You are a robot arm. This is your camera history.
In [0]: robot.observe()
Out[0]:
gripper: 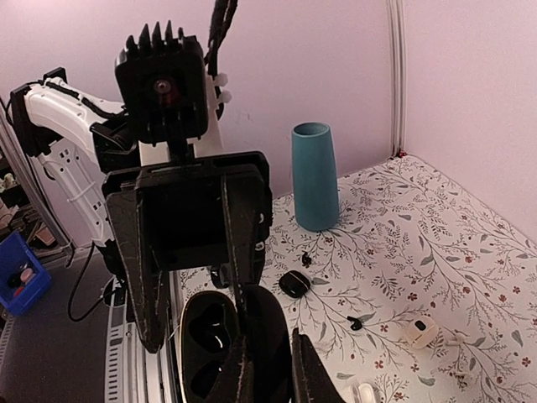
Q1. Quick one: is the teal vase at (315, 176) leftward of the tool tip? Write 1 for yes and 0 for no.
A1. 0

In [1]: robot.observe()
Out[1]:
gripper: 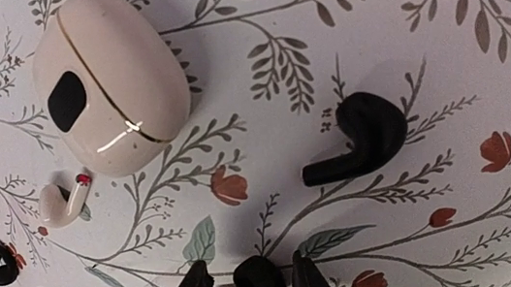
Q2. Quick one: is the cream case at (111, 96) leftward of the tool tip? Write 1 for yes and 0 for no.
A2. 1

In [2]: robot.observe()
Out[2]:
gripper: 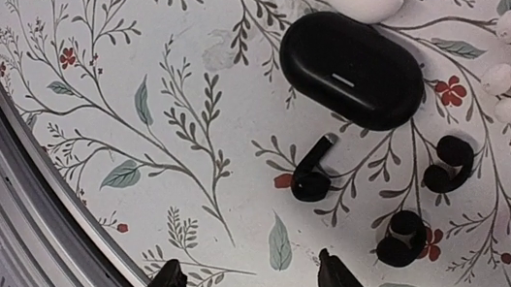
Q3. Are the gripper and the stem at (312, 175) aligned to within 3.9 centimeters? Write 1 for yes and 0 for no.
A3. 1

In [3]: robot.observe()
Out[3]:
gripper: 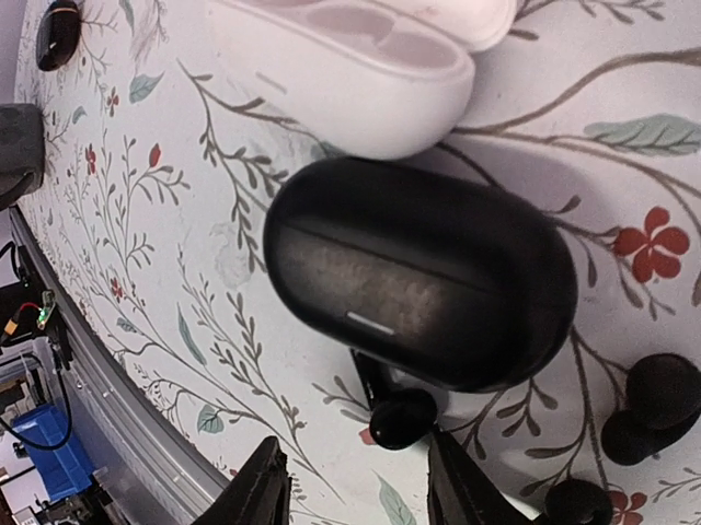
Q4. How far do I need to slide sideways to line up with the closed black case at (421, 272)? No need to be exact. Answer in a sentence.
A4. The left/right displacement of the closed black case at (421, 272) relative to the tool tip is 1 centimeter right.

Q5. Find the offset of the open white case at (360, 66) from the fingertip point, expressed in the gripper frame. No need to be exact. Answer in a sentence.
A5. I can touch the open white case at (360, 66) with my fingertips by moving 0 centimeters right, 9 centimeters up and 0 centimeters back.

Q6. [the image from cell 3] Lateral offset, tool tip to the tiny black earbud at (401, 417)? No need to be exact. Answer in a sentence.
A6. Compared with the fingertips, the tiny black earbud at (401, 417) sits off to the side by 1 centimeter right.

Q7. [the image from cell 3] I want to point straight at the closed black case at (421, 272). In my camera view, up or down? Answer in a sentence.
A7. For pointing at the closed black case at (421, 272), the required shift in the wrist image is up.

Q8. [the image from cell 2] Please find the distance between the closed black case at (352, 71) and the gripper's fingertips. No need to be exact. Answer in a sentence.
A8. The straight-line distance between the gripper tips and the closed black case at (352, 71) is 9 centimeters.

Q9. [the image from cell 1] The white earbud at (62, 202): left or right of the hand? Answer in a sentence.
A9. The side of the gripper that the white earbud at (62, 202) is on is the left.

